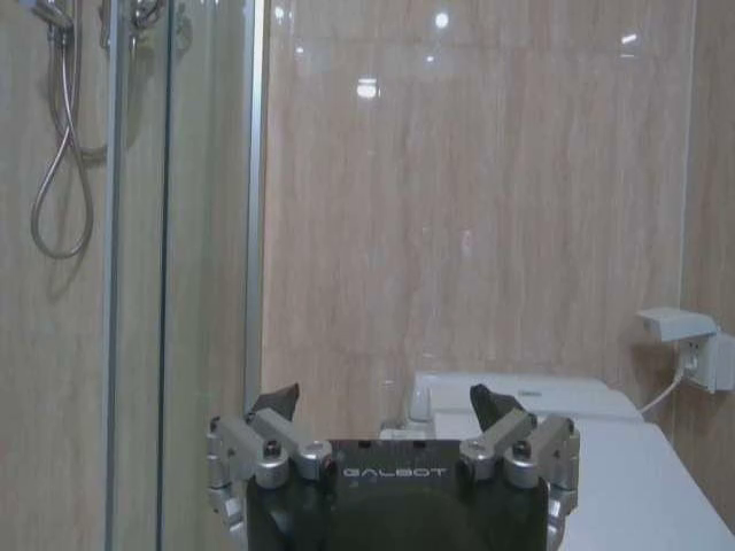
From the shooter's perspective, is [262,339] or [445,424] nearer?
[445,424]

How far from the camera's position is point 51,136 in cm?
93.1

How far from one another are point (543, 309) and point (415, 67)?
56.6cm

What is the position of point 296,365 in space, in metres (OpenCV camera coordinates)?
(-0.185, 0.168, 0.938)

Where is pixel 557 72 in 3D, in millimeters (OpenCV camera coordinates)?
(473, -386, 924)

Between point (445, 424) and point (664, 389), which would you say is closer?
point (445, 424)

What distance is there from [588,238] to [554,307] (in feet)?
0.519

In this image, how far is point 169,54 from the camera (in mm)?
554

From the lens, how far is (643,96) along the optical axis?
3.019 feet

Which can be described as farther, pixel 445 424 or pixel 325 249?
pixel 325 249

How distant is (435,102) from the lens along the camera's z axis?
93.3 cm

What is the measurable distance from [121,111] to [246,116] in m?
0.432

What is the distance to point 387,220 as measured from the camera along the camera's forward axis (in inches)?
37.02

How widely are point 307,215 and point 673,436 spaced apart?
1.014 meters

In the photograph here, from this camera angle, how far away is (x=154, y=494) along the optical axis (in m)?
0.538

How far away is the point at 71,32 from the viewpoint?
0.888 m

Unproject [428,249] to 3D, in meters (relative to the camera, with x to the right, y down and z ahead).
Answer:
(0.149, -0.053, 0.939)

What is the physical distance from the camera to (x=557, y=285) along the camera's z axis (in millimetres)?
937

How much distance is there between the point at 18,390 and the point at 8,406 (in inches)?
1.50

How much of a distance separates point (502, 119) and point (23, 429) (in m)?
1.340

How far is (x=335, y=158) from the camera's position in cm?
94.3
